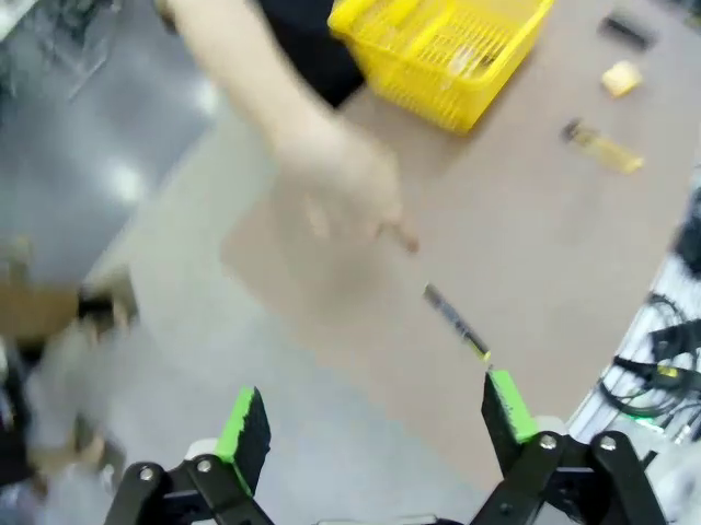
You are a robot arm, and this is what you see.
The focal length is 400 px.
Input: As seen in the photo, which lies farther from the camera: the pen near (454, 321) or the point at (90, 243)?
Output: the point at (90, 243)
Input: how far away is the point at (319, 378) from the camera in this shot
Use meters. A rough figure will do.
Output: 1.4 meters
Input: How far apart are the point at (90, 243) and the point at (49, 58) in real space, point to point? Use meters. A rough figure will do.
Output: 2.3 meters
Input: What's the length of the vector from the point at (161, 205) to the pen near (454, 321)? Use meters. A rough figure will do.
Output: 1.6 meters
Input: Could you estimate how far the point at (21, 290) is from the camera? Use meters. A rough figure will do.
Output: 1.1 meters
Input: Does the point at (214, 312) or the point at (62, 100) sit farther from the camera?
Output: the point at (62, 100)
